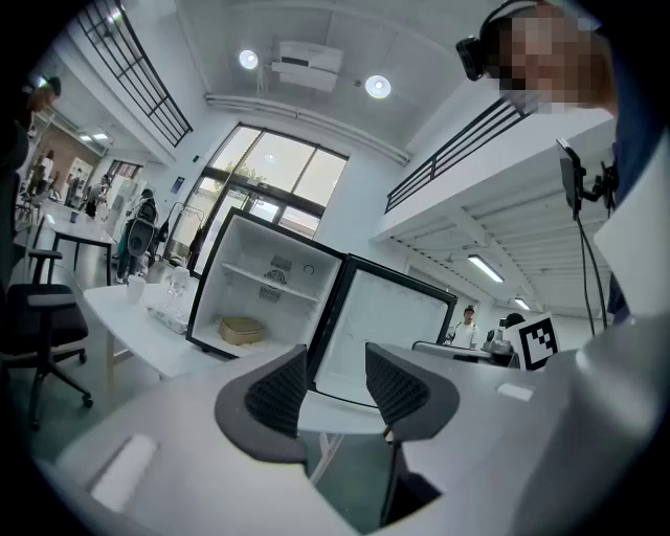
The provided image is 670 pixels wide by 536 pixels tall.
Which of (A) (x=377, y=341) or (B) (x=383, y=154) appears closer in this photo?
(A) (x=377, y=341)

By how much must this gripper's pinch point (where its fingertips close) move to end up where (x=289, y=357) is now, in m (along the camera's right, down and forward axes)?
(-0.032, -0.006, -0.035)

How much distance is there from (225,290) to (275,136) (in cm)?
487.6

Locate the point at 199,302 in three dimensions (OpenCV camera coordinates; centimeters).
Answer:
(-41.0, 10.0, 38.6)

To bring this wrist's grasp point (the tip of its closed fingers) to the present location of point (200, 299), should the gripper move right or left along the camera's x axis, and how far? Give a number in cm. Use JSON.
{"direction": "left", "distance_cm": 41.4}

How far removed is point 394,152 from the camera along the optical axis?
11.126 ft

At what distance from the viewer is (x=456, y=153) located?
4.920 ft

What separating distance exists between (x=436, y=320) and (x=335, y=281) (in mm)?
353

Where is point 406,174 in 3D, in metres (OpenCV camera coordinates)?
(1.698, -2.260, 3.247)

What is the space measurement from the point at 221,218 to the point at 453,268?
577.1 centimetres

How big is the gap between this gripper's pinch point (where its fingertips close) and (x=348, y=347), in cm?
38.2

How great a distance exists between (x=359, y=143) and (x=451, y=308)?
4.53 meters

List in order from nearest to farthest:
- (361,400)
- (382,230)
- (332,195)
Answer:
(361,400), (382,230), (332,195)

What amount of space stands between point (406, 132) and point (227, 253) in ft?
15.05

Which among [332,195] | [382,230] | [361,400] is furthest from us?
[332,195]

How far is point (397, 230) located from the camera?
259.7 cm

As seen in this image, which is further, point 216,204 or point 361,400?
point 216,204

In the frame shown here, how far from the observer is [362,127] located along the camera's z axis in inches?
122.36

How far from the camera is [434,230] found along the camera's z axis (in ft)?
7.80

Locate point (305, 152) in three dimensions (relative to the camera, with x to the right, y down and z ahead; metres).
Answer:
(-0.795, -3.084, 3.575)

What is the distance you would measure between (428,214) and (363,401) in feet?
6.95

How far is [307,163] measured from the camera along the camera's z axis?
11.702 ft

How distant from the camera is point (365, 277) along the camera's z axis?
1.520ft

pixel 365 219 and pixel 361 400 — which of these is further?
pixel 365 219

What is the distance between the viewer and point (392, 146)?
126.81 inches

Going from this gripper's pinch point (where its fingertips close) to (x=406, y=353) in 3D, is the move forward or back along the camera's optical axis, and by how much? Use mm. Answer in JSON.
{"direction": "back", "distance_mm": 35}

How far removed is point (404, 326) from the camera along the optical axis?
45.0cm
